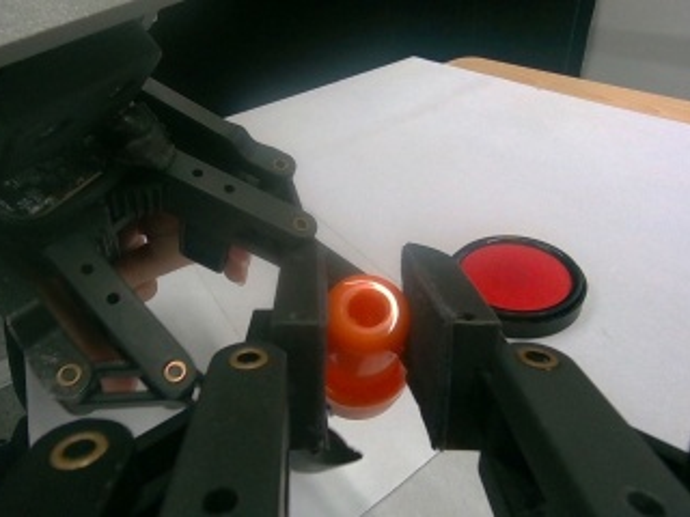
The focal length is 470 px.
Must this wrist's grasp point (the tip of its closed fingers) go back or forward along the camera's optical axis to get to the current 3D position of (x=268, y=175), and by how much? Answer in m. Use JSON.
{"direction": "forward", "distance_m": 0.033}

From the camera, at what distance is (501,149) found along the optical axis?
1.279 ft

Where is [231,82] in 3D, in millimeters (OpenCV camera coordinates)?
(-140, -216, 569)

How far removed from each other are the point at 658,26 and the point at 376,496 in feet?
5.610

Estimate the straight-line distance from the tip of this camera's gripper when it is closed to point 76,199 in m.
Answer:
0.074

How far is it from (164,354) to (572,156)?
35.4 cm

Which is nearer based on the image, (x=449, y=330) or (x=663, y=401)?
(x=449, y=330)

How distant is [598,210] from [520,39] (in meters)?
0.978

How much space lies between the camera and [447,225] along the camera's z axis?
313mm

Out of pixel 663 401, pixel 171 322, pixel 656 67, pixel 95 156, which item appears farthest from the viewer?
pixel 656 67

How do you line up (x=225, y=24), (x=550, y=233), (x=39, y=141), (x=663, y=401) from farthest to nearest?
(x=225, y=24) > (x=550, y=233) > (x=663, y=401) > (x=39, y=141)

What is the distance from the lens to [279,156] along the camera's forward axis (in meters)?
0.150

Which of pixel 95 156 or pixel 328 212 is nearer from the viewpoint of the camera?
pixel 95 156

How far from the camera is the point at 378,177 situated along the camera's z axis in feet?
1.227

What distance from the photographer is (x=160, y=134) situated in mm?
129

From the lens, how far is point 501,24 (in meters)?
1.051

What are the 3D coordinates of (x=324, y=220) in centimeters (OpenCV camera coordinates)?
(-1.5, -2.7, 33.3)

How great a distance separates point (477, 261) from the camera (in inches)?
10.27

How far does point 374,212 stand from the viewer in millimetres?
335

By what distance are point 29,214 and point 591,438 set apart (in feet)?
0.387

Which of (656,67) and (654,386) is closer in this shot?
(654,386)

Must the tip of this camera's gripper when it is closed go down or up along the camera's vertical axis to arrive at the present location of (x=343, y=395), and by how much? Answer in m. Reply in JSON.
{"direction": "down", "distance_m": 0.021}

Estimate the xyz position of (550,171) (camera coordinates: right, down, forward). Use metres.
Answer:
(0.152, -0.065, 0.353)

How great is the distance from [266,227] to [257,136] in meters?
0.352

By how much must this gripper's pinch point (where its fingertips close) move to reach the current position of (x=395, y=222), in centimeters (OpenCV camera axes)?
(3.1, -3.1, 20.9)

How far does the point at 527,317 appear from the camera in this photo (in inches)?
8.84

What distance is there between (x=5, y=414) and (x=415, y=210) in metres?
1.104
